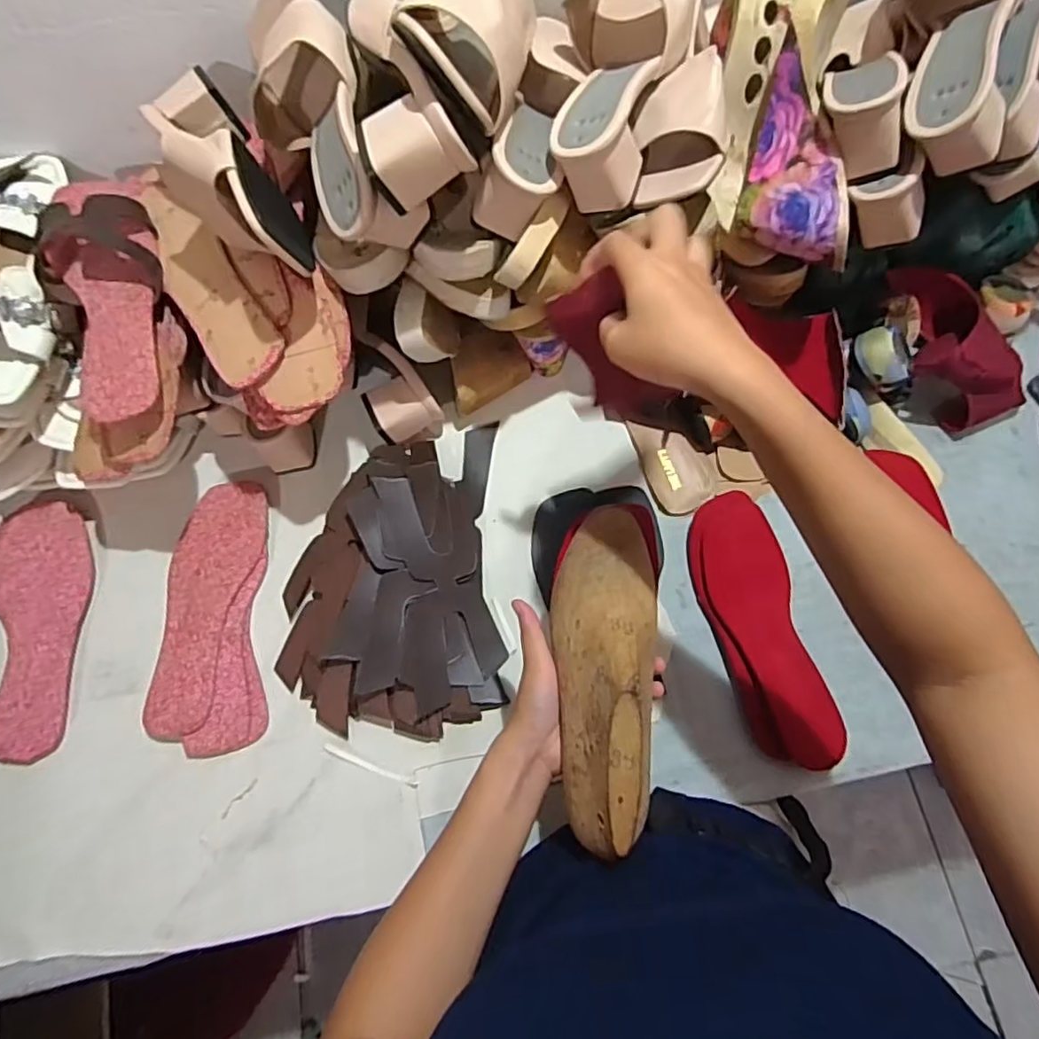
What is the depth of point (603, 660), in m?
0.400
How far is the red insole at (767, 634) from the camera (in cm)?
58.4
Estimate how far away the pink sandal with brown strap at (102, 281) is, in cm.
51.4
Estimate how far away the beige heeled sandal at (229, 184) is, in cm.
48.5
